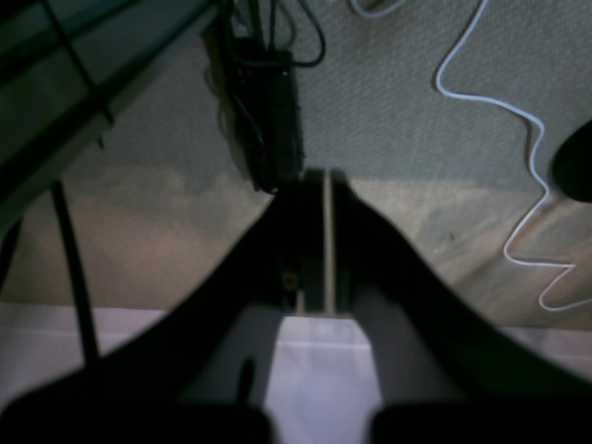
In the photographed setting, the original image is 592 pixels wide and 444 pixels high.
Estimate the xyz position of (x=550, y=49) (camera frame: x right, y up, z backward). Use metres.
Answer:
(0.432, 0.294, -0.535)

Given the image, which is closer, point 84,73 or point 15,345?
point 84,73

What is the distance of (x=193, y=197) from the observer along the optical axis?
795mm

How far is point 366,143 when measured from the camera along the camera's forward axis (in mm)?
687

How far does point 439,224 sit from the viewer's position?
32.25 inches

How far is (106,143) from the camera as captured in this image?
0.719 metres

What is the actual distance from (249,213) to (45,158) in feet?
2.147

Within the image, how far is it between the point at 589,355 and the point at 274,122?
1303 mm

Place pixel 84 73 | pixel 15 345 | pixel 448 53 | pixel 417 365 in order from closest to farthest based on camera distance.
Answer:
1. pixel 417 365
2. pixel 84 73
3. pixel 448 53
4. pixel 15 345

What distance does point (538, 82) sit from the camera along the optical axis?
1.876ft

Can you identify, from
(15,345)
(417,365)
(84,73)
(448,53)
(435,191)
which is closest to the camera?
(417,365)

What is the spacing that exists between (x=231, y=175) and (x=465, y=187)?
52.3 centimetres

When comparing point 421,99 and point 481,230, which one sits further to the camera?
point 481,230

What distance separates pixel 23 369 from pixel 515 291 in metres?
1.541

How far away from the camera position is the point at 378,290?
76 millimetres

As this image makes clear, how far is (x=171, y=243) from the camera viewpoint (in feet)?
2.972

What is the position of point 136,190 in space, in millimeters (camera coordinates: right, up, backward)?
(-357, 71, -794)

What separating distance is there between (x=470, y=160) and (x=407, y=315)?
2.414ft

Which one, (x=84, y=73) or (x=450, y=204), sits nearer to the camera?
(x=84, y=73)

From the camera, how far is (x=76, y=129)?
17.7 cm

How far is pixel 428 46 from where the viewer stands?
21.77 inches

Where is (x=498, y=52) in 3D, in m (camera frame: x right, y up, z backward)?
(0.345, 0.289, -0.546)

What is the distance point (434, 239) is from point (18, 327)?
133.2 cm
